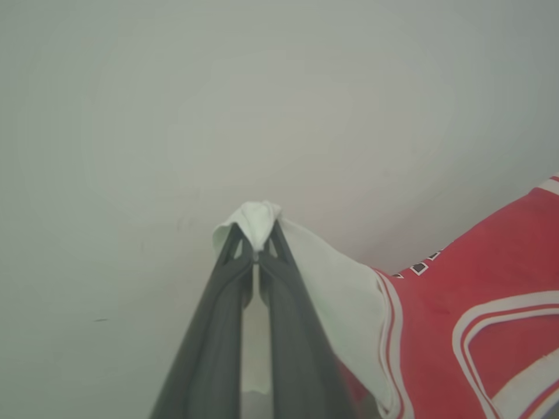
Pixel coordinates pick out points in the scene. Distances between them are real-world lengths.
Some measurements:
As the crow flies, point <206, 131> to point <494, 164> is 15.3 in.
The vector from point <223, 32> to point <80, 121> has a length of 6.2 in.
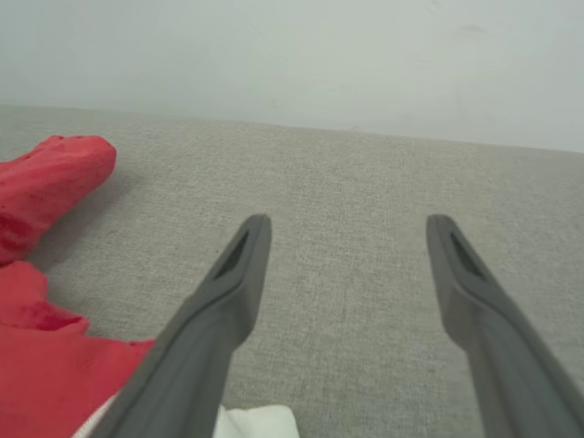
As the crow flies, point <175, 112> to the wall at <315, 14> is 10.8 in.
The vector from point <101, 259> to point <5, 431> has a length of 4.5 in.
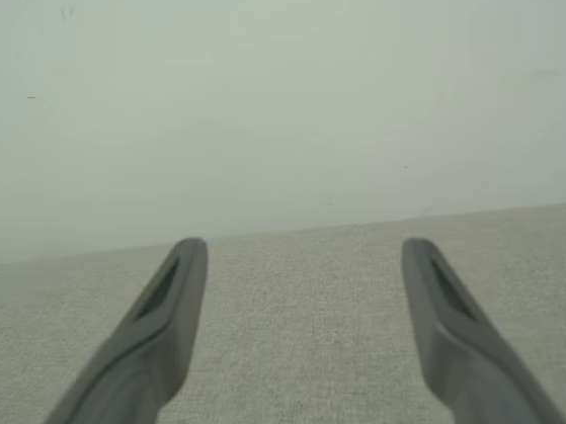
As the crow flies, point <484, 351> to the pale wall at <261, 47> is 22.7 in.
The vector from point <125, 188> to point <24, 12> has a length of 10.3 in.
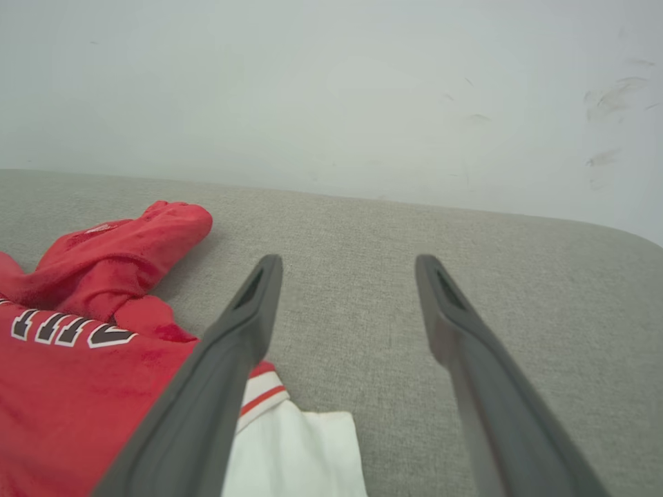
As the crow flies, point <161, 60> to the garment at <43, 358> is 21.8 in.
The vector from point <25, 453> to point <510, 75> has a length of 25.0 in.
